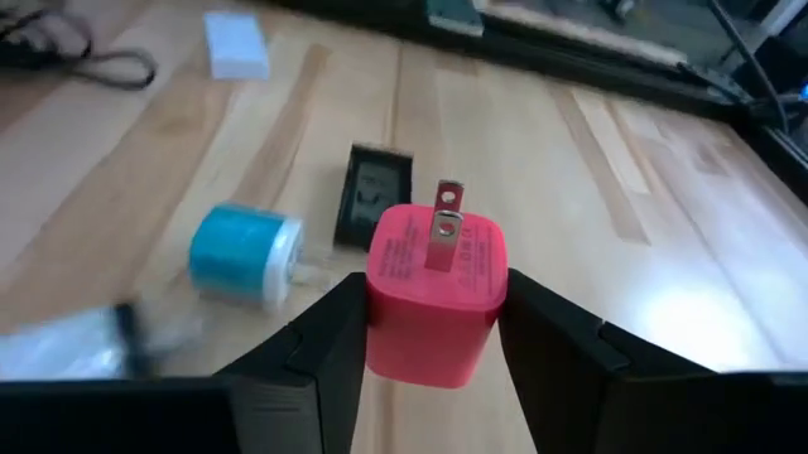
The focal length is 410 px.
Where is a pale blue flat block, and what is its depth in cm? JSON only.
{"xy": [236, 47], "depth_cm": 26.1}
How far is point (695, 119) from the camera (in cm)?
40.4
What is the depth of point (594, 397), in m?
0.062
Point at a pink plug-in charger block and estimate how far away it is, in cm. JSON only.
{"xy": [434, 293], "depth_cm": 9.2}
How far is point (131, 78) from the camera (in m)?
0.238
